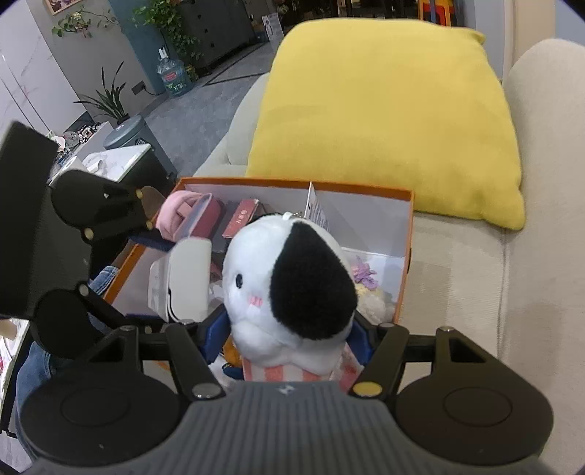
Q1. Do you think the orange box near [408, 234] or the plush dog near [289, 289] is closer to the camera?
A1. Looking at the orange box near [408, 234] and the plush dog near [289, 289], the camera sits closer to the plush dog.

Q2. The point at [468, 218] farther than the point at [218, 323] by?
A2. From the camera, the point at [468, 218] is more distant than the point at [218, 323] by 214 mm.

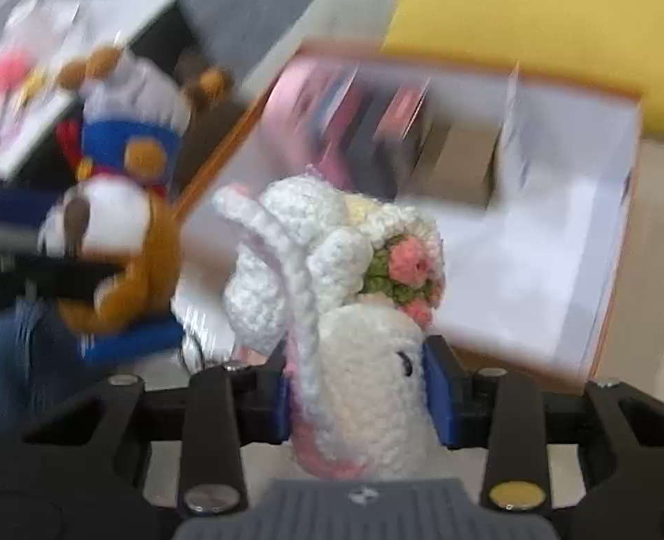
Q3. Do you think the point at [196, 242] or the point at [449, 405] is closer to the camera?
A3. Looking at the point at [196, 242] and the point at [449, 405], the camera sits closer to the point at [449, 405].

Q4. The point at [466, 24] farther than the point at [530, 439] by?
A4. From the camera, the point at [466, 24] is more distant than the point at [530, 439] by 380 mm.

